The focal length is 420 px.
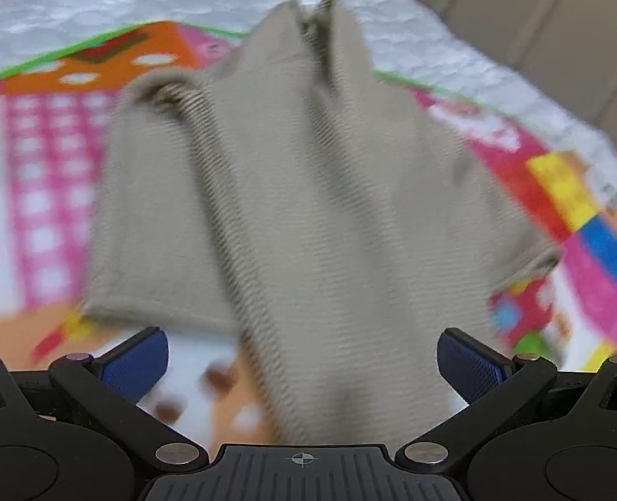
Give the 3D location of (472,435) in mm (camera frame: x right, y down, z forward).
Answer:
(29, 33, 66)

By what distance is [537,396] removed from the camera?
0.256 ft

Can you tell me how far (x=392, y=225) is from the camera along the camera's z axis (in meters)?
0.241

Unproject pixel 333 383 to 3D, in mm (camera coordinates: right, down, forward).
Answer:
(12, 63, 194)

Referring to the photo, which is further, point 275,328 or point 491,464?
point 275,328

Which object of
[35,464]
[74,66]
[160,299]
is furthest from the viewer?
[74,66]

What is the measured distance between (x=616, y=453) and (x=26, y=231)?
0.250 meters

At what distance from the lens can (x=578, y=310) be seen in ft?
0.998

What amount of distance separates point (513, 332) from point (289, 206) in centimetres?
16.8

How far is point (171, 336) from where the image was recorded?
0.638ft

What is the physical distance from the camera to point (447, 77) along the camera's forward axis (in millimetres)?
530

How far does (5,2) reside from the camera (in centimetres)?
36.8

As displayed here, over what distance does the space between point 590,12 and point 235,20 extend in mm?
615

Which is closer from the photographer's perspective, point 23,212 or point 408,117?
point 23,212

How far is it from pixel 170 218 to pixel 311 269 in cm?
8.5

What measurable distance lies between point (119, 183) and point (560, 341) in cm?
31.5

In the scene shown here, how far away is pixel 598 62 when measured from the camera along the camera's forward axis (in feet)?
1.875

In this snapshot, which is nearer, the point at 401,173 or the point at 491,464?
the point at 491,464

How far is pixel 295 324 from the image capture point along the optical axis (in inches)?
8.10

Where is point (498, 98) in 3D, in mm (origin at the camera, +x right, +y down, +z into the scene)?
(285, -223, 557)

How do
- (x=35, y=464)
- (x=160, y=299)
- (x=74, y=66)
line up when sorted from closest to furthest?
(x=35, y=464) < (x=160, y=299) < (x=74, y=66)

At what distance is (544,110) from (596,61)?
0.163 meters

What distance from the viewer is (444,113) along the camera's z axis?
434 millimetres
